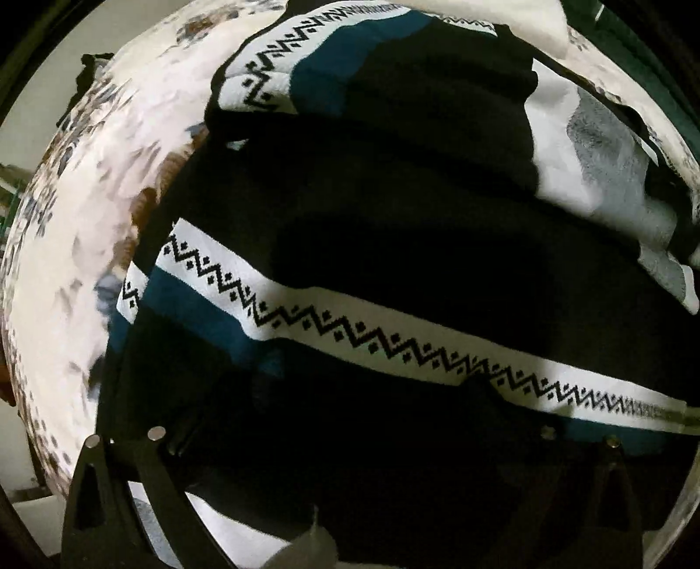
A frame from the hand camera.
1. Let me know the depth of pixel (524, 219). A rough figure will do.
9 centimetres
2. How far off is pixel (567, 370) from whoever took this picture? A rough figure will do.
8 centimetres
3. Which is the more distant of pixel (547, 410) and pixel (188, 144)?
Pixel (188, 144)
